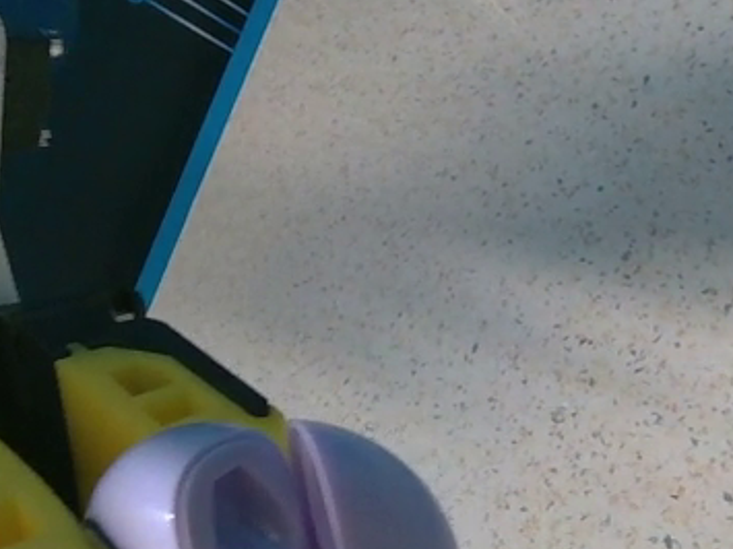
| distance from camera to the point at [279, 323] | 52.4 cm |
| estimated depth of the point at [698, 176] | 31.5 cm |
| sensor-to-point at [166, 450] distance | 10.3 cm |
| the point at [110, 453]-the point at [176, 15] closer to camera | the point at [110, 453] |
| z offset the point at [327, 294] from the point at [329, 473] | 38.9 cm |
